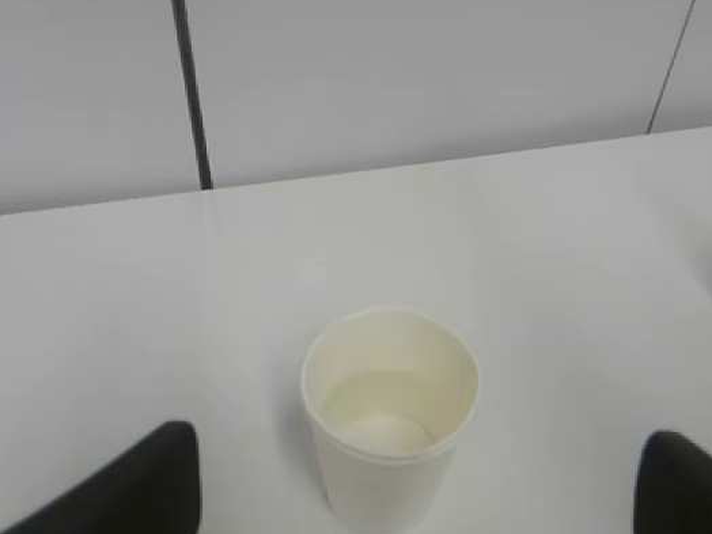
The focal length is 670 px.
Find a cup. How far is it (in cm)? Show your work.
Location: (390, 379)
Edge pixels: (332, 508), (421, 315)
Size in the image = sqrt((421 - 332)^2 + (508 - 315)^2) = 213 px
Actual size: about 8.9 cm
Depth = focal length * actual size / size in the image = 670 * 8.9 / 213 = 28.0 cm
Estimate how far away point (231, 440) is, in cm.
31.9
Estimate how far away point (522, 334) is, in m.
0.384
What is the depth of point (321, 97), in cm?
45.9
